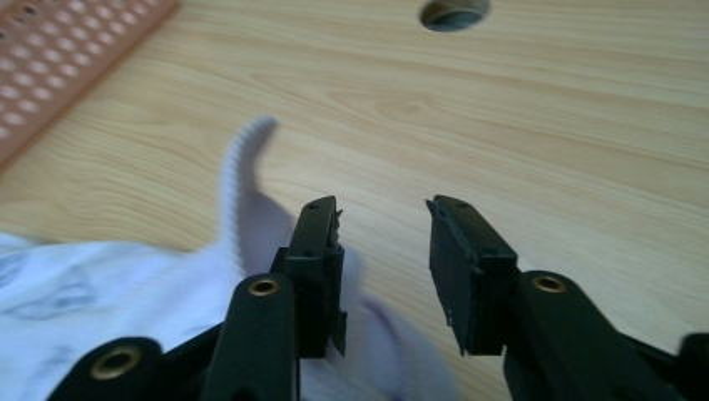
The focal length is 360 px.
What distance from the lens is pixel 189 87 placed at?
0.977ft

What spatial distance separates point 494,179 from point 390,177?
54 mm

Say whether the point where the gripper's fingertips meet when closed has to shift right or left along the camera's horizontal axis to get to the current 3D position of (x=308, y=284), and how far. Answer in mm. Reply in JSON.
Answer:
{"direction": "left", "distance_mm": 18}

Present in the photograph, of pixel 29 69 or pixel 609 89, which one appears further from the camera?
pixel 29 69

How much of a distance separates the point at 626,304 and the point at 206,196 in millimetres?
223

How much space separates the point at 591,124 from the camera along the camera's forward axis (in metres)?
0.19

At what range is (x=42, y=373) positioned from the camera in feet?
0.61

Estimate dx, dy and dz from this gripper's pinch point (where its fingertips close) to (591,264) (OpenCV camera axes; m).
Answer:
(0.091, 0.021, 0.039)

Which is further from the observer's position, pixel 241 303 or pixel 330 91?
pixel 330 91

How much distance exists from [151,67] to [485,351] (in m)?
0.37

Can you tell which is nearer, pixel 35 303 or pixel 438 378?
pixel 438 378

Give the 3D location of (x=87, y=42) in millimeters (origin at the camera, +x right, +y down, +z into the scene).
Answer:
(-240, -142, 325)

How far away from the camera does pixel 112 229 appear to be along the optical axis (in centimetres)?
23.6

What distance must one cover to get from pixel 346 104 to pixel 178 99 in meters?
0.15

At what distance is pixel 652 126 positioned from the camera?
0.18 metres

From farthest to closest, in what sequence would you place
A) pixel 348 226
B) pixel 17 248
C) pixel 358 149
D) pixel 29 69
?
pixel 29 69
pixel 17 248
pixel 358 149
pixel 348 226

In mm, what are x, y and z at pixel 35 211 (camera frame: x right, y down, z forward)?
(-236, 8, 267)

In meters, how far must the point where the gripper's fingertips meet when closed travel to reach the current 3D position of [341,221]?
0.08

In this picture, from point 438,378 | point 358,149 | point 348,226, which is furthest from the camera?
point 358,149

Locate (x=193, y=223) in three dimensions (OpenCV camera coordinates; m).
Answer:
(-0.098, 0.014, 0.220)

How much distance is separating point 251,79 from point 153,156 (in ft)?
0.30

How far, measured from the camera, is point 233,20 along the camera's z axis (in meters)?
0.34

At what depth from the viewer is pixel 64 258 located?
22.4 cm

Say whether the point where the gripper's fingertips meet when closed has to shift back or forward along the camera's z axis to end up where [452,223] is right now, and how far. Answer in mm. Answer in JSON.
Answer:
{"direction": "back", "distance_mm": 26}

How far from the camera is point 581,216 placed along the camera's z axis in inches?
6.41

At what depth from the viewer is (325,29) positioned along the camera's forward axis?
0.29 metres

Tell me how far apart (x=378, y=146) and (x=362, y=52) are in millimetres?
91
